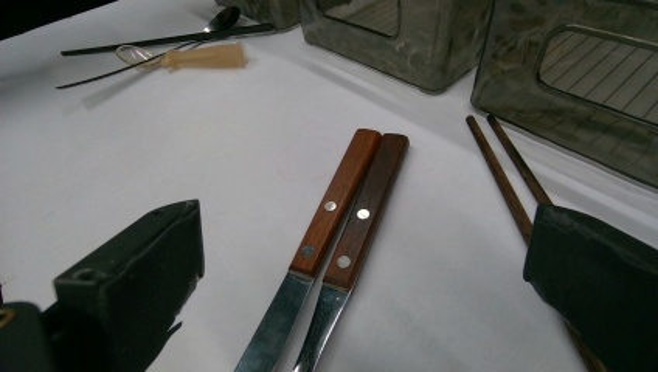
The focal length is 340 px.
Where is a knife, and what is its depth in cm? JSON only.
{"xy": [266, 344], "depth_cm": 13.1}
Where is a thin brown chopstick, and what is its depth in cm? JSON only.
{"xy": [523, 220], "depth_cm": 15.6}
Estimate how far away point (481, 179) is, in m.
0.178
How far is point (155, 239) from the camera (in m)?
0.070
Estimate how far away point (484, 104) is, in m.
0.203
